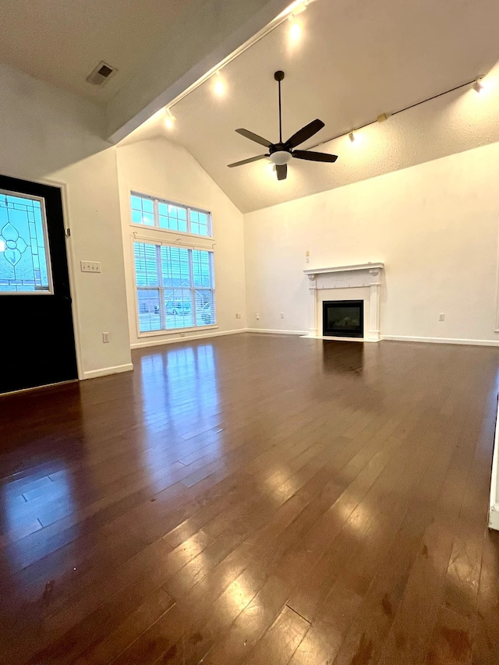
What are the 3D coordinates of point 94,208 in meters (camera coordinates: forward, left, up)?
(3.38, 1.78, 1.43)

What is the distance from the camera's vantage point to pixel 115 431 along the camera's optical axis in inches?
78.7

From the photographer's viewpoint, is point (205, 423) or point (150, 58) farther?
point (150, 58)

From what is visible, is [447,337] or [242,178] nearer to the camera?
[447,337]

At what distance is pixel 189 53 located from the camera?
2.34m

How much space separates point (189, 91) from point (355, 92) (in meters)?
2.53

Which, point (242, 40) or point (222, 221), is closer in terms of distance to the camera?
point (242, 40)

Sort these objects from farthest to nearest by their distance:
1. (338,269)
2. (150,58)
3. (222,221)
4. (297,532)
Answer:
(222,221) → (338,269) → (150,58) → (297,532)

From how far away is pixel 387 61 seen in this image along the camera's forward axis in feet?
12.5

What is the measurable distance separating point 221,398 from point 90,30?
3253 millimetres

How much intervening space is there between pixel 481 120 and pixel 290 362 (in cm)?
452

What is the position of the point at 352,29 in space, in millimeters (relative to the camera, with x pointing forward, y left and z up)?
(3531, -1234, 3651)

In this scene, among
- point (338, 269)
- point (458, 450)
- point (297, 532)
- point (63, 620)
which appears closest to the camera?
point (63, 620)

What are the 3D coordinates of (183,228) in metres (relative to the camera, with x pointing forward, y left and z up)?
(6.40, 1.44, 2.26)

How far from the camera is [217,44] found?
2156 mm

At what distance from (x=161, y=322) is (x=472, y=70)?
610cm

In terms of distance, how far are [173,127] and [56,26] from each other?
3.57 metres

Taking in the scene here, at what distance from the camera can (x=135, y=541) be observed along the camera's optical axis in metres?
1.05

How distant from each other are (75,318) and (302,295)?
4820 millimetres

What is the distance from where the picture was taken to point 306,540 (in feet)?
3.36

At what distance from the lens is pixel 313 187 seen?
625 cm

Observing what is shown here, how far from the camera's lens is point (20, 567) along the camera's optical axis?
3.17ft

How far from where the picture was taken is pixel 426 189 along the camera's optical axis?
510 centimetres
